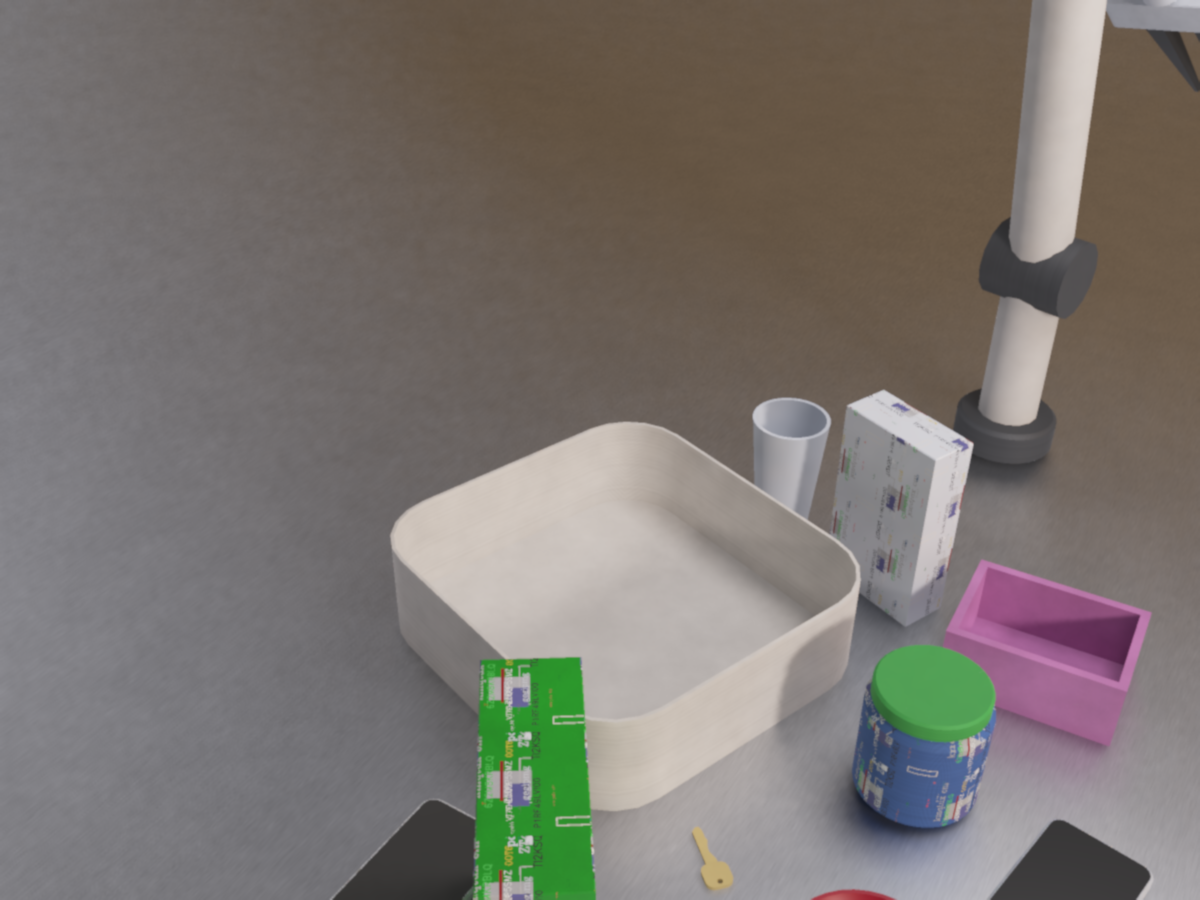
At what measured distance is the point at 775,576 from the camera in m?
1.138

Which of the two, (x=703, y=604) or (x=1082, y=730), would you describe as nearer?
(x=1082, y=730)

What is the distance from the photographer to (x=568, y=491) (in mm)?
1205

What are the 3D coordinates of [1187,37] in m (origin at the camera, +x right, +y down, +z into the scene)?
(1.082, -0.760, 2.454)

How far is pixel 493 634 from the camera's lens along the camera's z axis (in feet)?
3.579

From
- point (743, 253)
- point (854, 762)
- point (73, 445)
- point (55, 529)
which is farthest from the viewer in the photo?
point (743, 253)

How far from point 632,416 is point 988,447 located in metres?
0.354

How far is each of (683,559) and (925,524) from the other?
225 mm

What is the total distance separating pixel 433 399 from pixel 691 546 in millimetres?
356

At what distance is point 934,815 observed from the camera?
3.018 feet

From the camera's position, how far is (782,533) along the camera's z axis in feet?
3.639

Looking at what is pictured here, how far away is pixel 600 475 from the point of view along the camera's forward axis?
4.007 ft

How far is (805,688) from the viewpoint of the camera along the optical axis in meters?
1.020

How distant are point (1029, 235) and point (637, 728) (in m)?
0.593

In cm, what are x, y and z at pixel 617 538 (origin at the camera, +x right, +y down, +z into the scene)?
(1.6, 8.0, 119.8)

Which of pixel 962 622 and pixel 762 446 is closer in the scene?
pixel 962 622

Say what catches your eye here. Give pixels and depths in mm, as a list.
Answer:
- jar (924, 736): 884 mm
- box (899, 502): 1062 mm

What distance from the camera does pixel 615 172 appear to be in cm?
190.3
